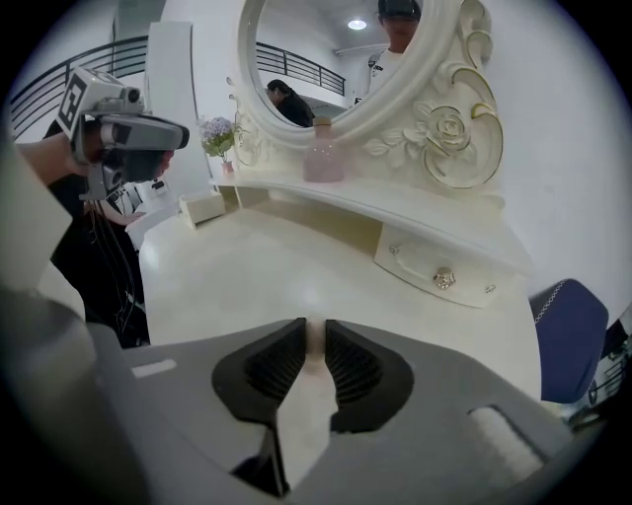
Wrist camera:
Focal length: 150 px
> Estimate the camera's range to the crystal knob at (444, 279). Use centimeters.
It's 13.4 centimeters away.
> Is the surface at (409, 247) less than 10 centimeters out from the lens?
no
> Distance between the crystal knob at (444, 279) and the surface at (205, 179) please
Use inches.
About 45.4 inches.
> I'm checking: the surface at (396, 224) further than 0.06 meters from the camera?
yes
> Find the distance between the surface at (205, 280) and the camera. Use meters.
The surface at (205, 280) sits about 0.198 meters away.
